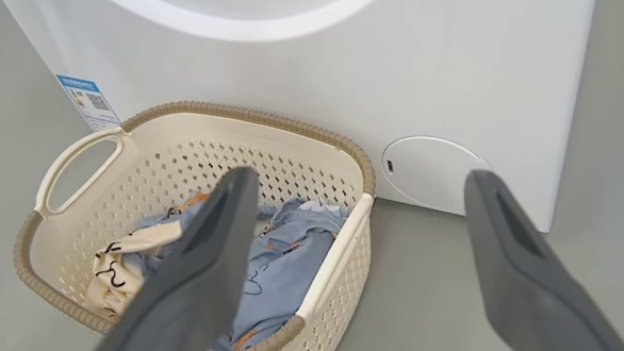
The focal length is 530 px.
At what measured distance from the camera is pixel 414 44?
0.38 metres

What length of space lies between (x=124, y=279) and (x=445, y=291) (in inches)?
10.87

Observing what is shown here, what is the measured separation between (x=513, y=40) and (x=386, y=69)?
0.10 metres

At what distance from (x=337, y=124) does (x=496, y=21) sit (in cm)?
19.1

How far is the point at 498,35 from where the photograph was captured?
33.8cm

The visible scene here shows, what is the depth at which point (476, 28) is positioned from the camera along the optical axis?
0.34m

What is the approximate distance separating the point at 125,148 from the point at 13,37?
628 mm

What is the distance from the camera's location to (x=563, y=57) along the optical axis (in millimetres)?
330

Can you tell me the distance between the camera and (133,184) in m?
0.55

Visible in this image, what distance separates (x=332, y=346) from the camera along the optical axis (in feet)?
1.46

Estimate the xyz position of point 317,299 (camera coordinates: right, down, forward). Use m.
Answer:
(0.004, 0.078, 0.357)

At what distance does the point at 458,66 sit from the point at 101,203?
1.166 ft

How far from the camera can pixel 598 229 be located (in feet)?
1.64

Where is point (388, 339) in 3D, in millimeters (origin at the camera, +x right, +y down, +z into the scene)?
(66, 139, 477)

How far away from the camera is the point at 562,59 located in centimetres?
33.0

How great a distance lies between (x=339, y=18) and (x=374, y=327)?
268mm

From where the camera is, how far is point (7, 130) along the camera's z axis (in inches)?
31.45

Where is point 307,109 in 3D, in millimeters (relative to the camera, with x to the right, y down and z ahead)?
(-4, -61, 487)
